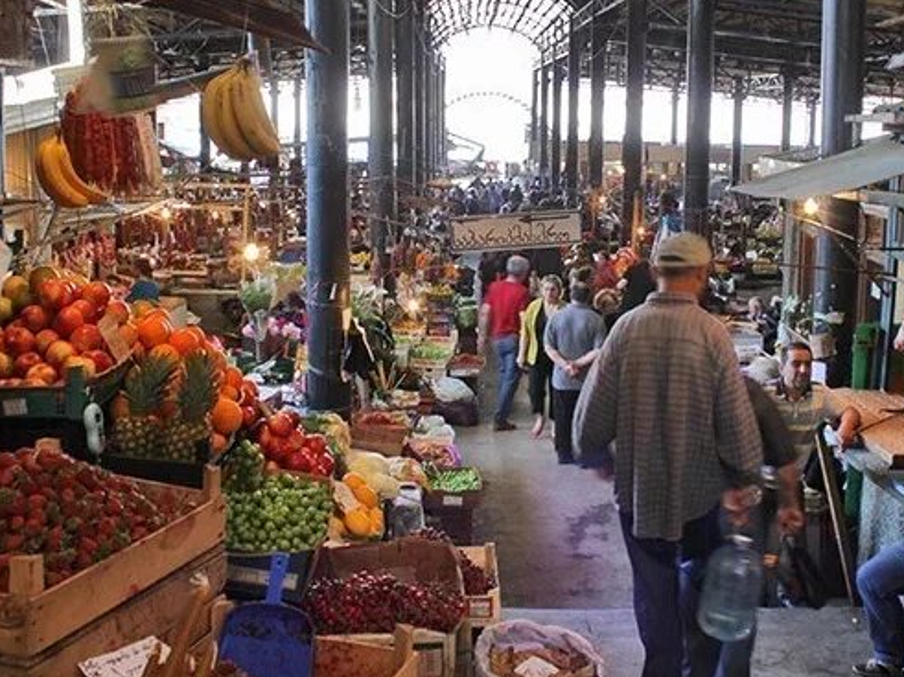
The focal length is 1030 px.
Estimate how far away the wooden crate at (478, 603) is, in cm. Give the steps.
Edge pixels: (475, 545), (489, 626)
Physical size ≈ 32.8 cm
Apparent size = √((489 - 475)² + (626 - 545)²) = 82 px
Distance = focal length · physical size / apparent size = 1030 · 32.8 / 82 = 412.0 cm
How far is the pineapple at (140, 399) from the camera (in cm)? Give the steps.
Edge pixels: (150, 353), (136, 458)
Physical size ≈ 37.7 cm
Apparent size = √((150 - 136)² + (458 - 353)²) = 106 px
Distance = focal length · physical size / apparent size = 1030 · 37.7 / 106 = 366.3 cm
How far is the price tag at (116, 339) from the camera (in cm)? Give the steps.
Edge pixels: (106, 315), (125, 360)
Physical size ≈ 18.7 cm
Apparent size = √((125 - 106)² + (360 - 315)²) = 49 px
Distance = focal length · physical size / apparent size = 1030 · 18.7 / 49 = 393.1 cm
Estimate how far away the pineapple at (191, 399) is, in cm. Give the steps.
Edge pixels: (201, 351), (185, 461)
Physical size ≈ 40.2 cm
Apparent size = √((201 - 185)² + (461 - 351)²) = 111 px
Distance = focal length · physical size / apparent size = 1030 · 40.2 / 111 = 373.0 cm
